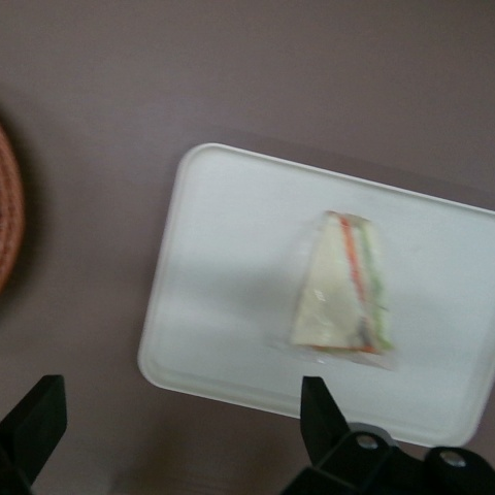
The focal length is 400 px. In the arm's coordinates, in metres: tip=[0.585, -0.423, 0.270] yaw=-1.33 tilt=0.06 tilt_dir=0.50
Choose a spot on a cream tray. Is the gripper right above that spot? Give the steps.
Cream tray: at (224, 268)
Spot straight below the gripper: (206, 275)
Error right in the image ≈ 0.018 m
Error up in the image ≈ 0.007 m
Image right, in the arm's axes = (cos(yaw), sin(yaw)) = (cos(-1.33), sin(-1.33)) = (0.238, -0.971)
Image up, in the arm's axes = (-sin(yaw), cos(yaw)) = (0.971, 0.238)
Move = error right · image right + error up · image up = 0.018 · (0.238, -0.971) + 0.007 · (0.971, 0.238) = (0.011, -0.016) m
Goal = tip + move = (0.585, -0.423) + (0.011, -0.016) = (0.596, -0.439) m
Length of the move = √(0.011² + (-0.016)²) = 0.019 m
Lined up (within 0.02 m)? 0.019 < 0.02, so yes
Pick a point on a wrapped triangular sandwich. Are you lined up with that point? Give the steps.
Wrapped triangular sandwich: at (343, 289)
Spot straight below the gripper: (206, 275)
Error right in the image ≈ 0.143 m
Error up in the image ≈ -0.017 m
Image right, in the arm's axes = (cos(yaw), sin(yaw)) = (cos(-1.33), sin(-1.33)) = (0.238, -0.971)
Image up, in the arm's axes = (-sin(yaw), cos(yaw)) = (0.971, 0.238)
Move = error right · image right + error up · image up = 0.143 · (0.238, -0.971) + (-0.017) · (0.971, 0.238) = (0.018, -0.143) m
Goal = tip + move = (0.585, -0.423) + (0.018, -0.143) = (0.603, -0.566) m
Length of the move = √(0.018² + (-0.143)²) = 0.144 m
Lined up (within 0.02 m)? 0.144 ≥ 0.02, so no
